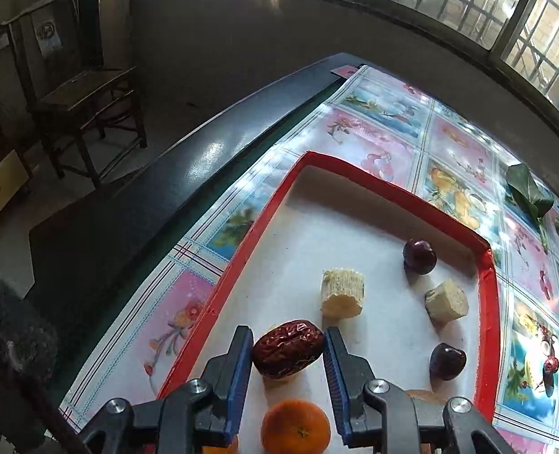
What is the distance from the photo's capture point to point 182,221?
0.207m

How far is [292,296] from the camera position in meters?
0.180

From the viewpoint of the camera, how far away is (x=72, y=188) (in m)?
1.100

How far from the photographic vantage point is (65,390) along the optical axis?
0.114 m

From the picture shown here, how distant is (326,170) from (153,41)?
1.709m

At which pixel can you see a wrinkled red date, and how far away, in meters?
(289,349), 0.102 meters

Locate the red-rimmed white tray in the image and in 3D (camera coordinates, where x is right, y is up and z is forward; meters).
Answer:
(489,318), at (0.176, -0.070, 0.174)

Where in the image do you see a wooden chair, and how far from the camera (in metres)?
(78, 93), 0.842 metres

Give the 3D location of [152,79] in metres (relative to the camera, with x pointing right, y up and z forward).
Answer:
(-0.821, 0.987, 1.490)

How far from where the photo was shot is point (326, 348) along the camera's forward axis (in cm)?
10.7

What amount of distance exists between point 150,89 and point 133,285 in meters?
1.862

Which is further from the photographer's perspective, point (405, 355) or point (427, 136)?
point (427, 136)

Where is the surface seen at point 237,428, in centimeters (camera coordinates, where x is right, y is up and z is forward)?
(-1.3, -6.0, 6.7)

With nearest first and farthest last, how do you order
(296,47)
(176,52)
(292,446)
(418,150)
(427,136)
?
(292,446), (418,150), (427,136), (296,47), (176,52)

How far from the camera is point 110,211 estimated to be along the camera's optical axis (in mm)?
195

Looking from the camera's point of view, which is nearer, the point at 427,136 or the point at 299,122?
the point at 299,122

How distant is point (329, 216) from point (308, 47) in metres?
1.212

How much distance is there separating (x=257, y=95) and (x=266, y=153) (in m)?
0.122

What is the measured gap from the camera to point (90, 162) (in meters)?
1.005

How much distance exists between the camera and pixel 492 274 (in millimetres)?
195
